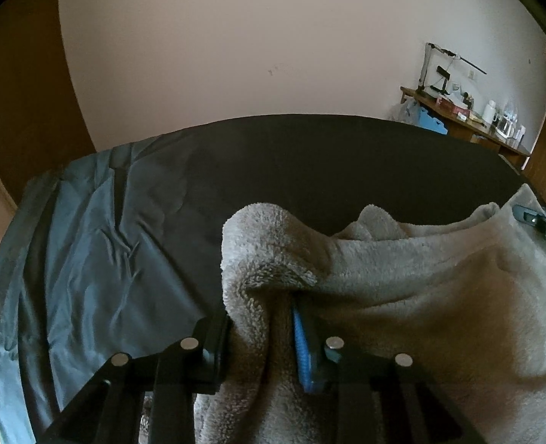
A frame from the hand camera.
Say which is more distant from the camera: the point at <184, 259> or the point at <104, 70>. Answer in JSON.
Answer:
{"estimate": "point at <104, 70>"}
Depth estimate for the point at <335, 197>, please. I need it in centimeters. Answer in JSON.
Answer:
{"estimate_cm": 23.2}
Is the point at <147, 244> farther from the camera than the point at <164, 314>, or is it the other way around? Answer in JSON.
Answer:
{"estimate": "point at <147, 244>"}
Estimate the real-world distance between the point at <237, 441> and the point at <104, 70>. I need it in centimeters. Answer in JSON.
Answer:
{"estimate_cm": 167.3}
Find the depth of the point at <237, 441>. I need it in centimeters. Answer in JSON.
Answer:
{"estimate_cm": 6.7}
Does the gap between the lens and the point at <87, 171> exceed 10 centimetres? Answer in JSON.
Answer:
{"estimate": true}
